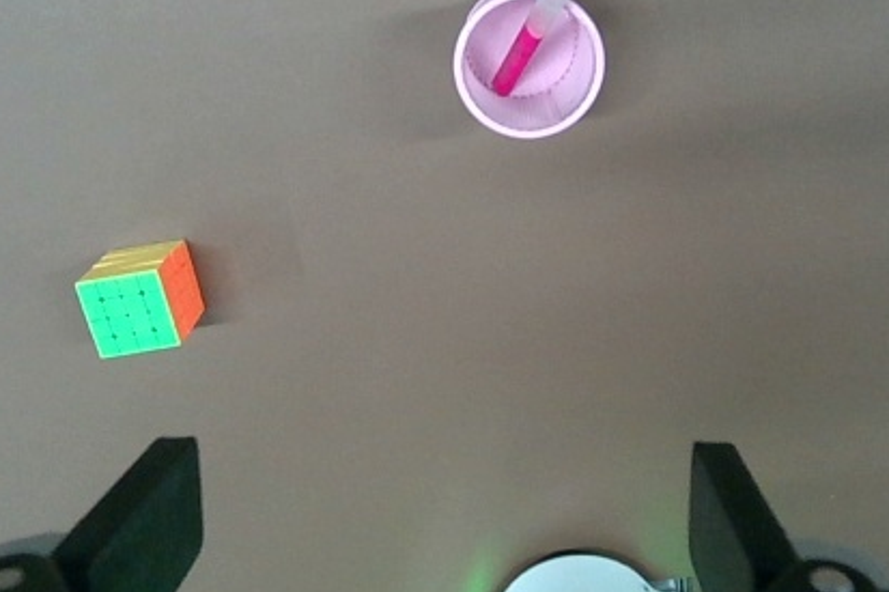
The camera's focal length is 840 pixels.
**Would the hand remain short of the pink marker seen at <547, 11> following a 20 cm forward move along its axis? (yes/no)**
yes

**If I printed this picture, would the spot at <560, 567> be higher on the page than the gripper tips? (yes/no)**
No.

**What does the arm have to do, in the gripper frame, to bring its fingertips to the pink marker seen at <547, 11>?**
The gripper should go 38 mm to the right, 130 mm up and 343 mm forward.

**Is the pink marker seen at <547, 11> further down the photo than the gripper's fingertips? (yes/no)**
No.

